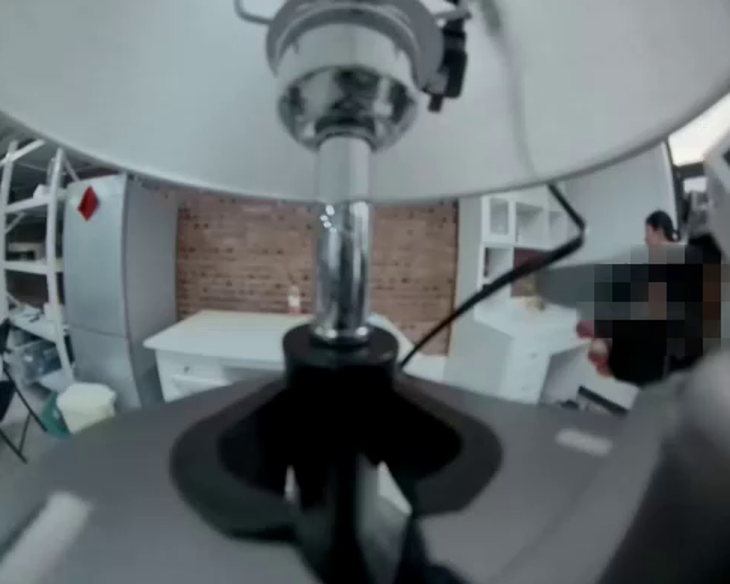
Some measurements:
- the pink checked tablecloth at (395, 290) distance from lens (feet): No pink checked tablecloth in view.
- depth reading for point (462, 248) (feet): 5.1
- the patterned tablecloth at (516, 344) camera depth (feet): No patterned tablecloth visible.
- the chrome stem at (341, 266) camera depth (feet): 0.2
